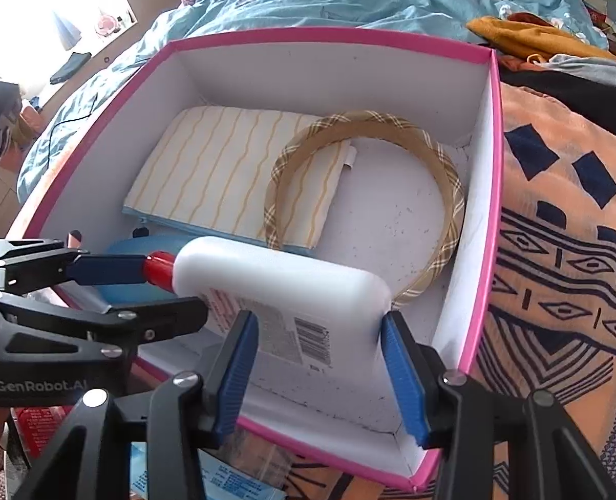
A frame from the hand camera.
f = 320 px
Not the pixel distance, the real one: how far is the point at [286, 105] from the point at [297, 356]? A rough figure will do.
~23 centimetres.
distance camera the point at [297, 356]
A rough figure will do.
~15 centimetres.
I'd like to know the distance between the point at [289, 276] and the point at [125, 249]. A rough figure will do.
~18 centimetres.
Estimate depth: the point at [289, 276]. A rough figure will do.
~12 centimetres.
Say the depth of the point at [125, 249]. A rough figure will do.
~23 centimetres.
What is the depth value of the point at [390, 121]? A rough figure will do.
~22 centimetres.
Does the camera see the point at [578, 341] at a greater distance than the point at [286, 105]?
Nope.
